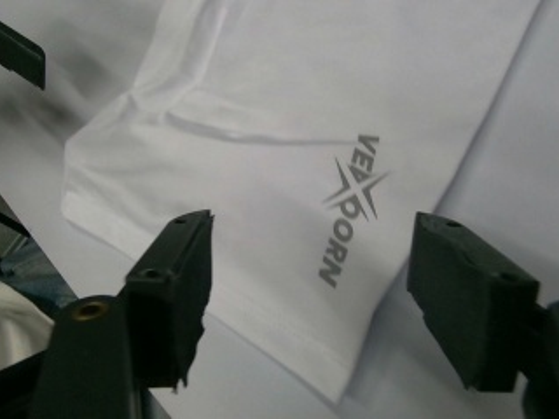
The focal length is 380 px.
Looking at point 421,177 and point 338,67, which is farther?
point 338,67

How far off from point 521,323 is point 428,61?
136mm

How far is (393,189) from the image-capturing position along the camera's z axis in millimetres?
155

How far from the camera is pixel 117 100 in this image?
24.8cm

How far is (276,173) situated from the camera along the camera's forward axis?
0.180 metres

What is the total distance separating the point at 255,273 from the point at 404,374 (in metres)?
0.070

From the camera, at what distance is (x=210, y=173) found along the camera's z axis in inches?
7.67

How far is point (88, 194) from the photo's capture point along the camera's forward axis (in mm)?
226

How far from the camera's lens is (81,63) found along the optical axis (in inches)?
11.10

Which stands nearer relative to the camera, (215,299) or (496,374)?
(496,374)

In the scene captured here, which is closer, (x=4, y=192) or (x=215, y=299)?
(x=215, y=299)

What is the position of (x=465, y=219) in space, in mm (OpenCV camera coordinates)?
(69, 4, 141)

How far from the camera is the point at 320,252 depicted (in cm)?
15.8

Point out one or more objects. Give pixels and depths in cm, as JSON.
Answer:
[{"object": "white boxer briefs", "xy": [315, 112], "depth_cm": 18.4}]

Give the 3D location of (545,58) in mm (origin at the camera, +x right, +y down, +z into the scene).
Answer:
(106, -60, 151)

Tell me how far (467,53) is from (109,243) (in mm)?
199

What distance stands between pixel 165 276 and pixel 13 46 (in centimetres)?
23.2

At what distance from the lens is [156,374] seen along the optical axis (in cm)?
6.8
